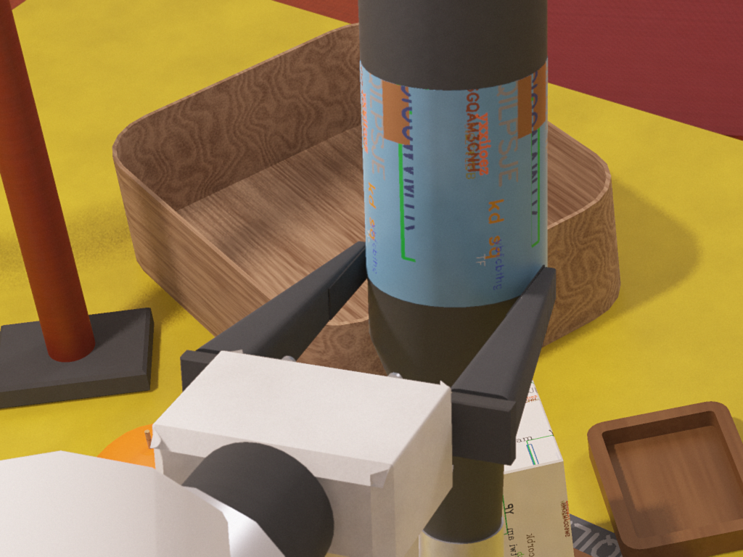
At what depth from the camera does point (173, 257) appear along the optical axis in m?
1.406

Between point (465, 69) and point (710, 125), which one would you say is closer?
point (465, 69)

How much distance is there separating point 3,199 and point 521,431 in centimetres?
50.4

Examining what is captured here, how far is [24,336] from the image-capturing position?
1403mm

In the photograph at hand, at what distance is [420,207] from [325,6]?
2.649 m

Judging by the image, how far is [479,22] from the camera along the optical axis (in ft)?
2.536

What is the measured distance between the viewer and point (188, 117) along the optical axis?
4.839 feet

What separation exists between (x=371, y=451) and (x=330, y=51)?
0.833 meters

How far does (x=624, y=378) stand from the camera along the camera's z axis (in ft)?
4.365

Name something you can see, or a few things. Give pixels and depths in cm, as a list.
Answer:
- bottle (453, 204): 79.9 cm

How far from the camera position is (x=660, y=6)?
9.752 ft

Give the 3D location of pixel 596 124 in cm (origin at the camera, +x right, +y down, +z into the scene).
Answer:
(13.5, -9.3, 152.3)

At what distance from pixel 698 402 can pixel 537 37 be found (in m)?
0.548

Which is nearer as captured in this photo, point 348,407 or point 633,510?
point 348,407

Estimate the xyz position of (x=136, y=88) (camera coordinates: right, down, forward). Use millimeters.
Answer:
(-151, -122, 1623)

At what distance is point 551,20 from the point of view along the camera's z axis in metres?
3.031

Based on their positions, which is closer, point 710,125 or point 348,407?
point 348,407

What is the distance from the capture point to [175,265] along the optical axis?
1.410 m
